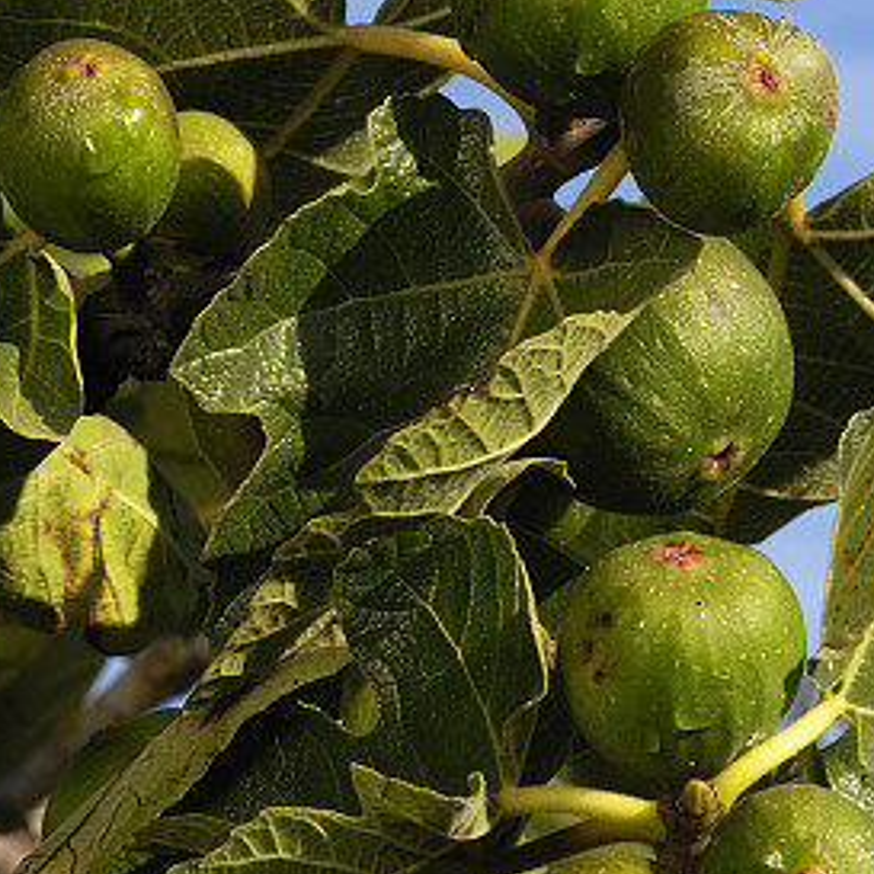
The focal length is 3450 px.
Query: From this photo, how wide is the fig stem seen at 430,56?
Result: 0.2 inches
